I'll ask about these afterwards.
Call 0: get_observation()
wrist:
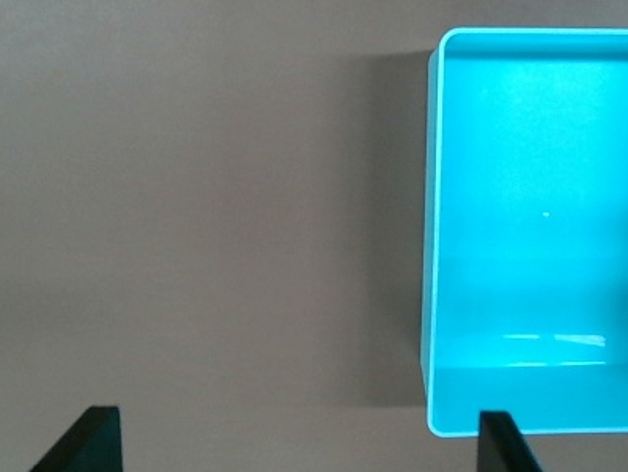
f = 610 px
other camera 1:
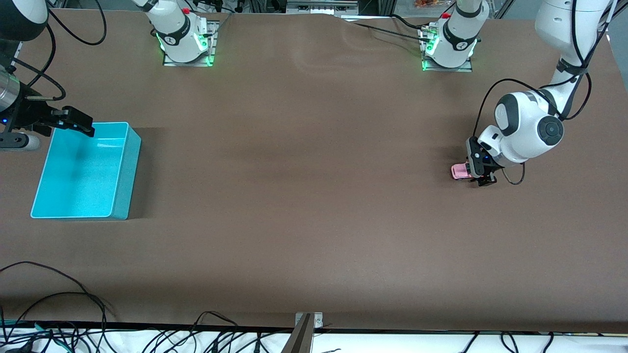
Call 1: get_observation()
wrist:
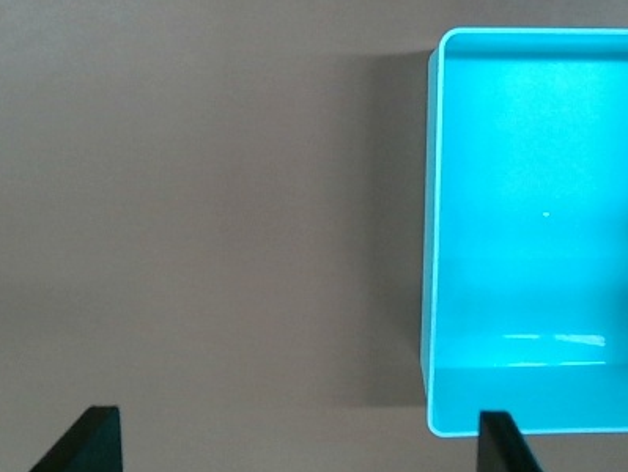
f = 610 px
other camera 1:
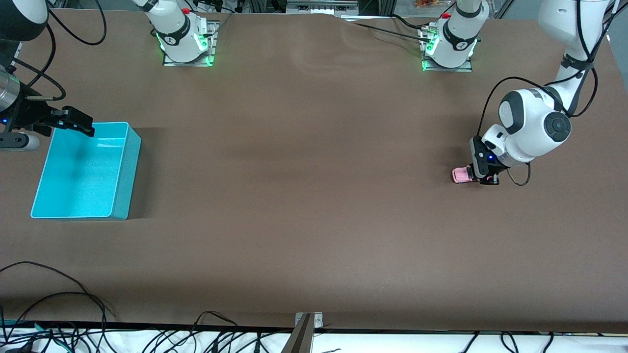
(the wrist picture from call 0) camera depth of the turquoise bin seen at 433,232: 46 cm
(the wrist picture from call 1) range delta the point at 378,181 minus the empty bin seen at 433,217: 9 cm
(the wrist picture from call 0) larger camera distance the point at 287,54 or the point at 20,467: the point at 20,467
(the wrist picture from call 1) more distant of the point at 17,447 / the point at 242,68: the point at 17,447
